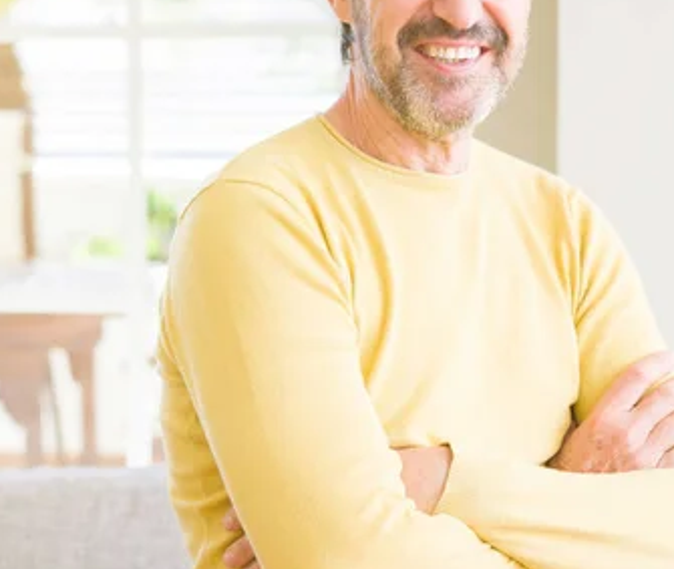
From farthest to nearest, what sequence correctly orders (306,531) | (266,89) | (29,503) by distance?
(266,89)
(29,503)
(306,531)

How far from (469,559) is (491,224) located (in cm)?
39

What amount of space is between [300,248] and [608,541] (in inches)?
16.6

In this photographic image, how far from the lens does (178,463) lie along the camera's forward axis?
1.70 meters

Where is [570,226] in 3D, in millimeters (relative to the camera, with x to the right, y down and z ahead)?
(257, -64, 1800)

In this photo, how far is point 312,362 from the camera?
59.9 inches

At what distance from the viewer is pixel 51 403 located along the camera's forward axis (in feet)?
11.1

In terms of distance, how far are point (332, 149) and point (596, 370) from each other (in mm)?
371

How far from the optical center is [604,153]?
107 inches

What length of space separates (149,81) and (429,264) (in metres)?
1.69

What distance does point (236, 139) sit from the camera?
327cm

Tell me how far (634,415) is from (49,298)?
185 cm

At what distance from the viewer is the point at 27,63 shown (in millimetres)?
3284

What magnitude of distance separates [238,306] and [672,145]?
1.37 meters

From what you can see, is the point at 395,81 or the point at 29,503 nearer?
the point at 395,81

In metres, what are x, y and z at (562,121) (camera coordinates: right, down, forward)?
(0.38, -0.27, 2.73)

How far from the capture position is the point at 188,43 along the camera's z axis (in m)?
3.25

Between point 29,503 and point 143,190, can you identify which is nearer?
point 29,503

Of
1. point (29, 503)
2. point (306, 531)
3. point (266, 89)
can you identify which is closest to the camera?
point (306, 531)

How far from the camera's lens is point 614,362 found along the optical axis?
176 cm

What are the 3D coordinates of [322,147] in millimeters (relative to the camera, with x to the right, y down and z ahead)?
(-15, -144, 1713)

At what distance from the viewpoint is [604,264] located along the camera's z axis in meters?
1.80
